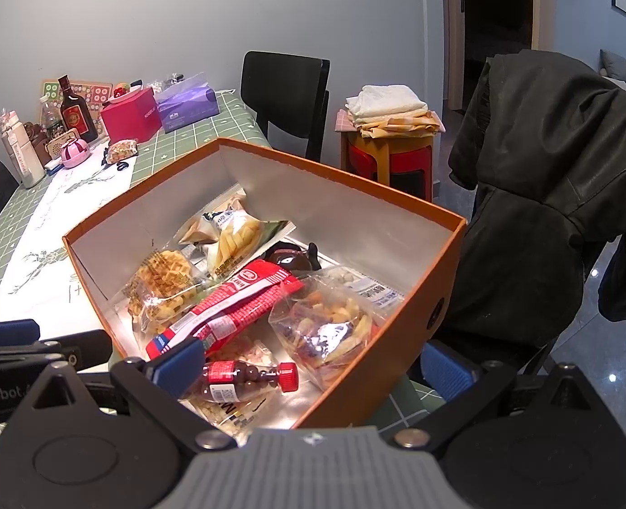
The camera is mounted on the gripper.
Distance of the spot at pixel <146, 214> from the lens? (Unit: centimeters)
34.5

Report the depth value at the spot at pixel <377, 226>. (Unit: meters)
0.283

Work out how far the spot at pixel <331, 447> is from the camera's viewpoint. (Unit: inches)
2.1

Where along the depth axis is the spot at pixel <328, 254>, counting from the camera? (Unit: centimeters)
36.5

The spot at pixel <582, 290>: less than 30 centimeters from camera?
no

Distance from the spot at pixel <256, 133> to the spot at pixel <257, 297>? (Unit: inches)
18.9

